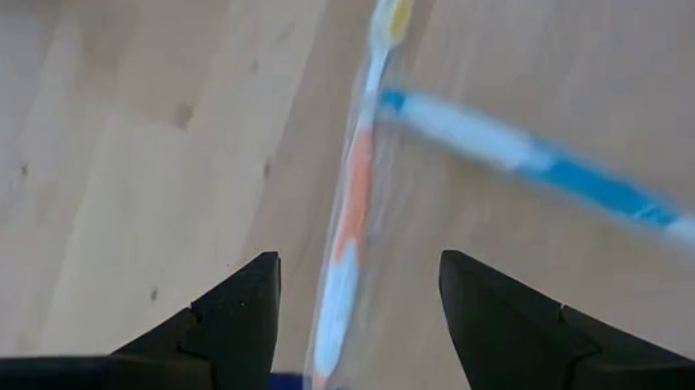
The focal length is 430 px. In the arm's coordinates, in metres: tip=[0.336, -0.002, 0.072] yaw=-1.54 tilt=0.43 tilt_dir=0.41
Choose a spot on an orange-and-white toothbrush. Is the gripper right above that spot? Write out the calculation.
Orange-and-white toothbrush: pixel (346, 225)
Where the gripper would land: (373, 243)
Gap right in the picture ≈ -0.012 m
Gap up in the picture ≈ 0.007 m
Picture right, in the arm's axes = (cos(yaw), sin(yaw)) = (cos(-1.54), sin(-1.54)) = (0.031, -1.000)
Picture up, in the arm's axes = (-sin(yaw), cos(yaw)) = (1.000, 0.031)
Move = gap right × picture right + gap up × picture up = -0.012 × (0.031, -1.000) + 0.007 × (1.000, 0.031) = (0.007, 0.012) m
Goal = tip + move = (0.336, -0.002) + (0.007, 0.012) = (0.343, 0.010) m
Length of the move = √(0.007² + 0.012²) = 0.014 m
Lined up (within 0.02 m)? 0.014 < 0.02, so yes
